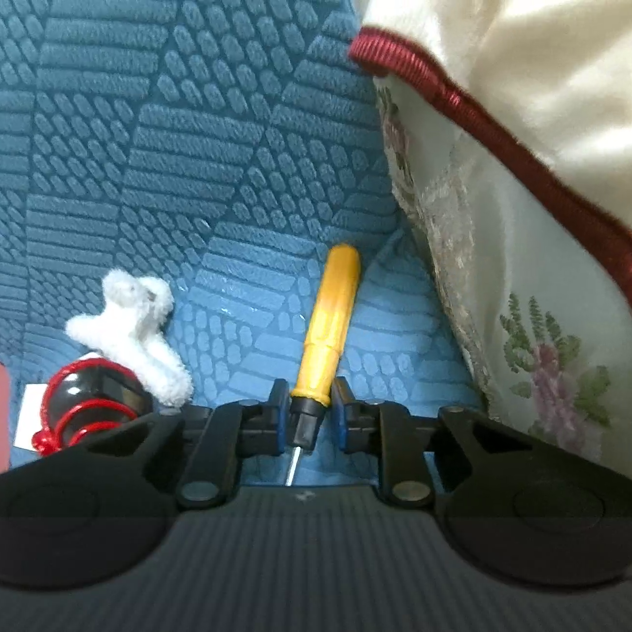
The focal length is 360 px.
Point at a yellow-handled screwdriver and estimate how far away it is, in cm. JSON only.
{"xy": [329, 323], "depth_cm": 16.7}
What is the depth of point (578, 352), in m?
0.082
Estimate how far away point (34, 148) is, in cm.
13.7
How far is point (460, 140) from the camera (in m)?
0.114
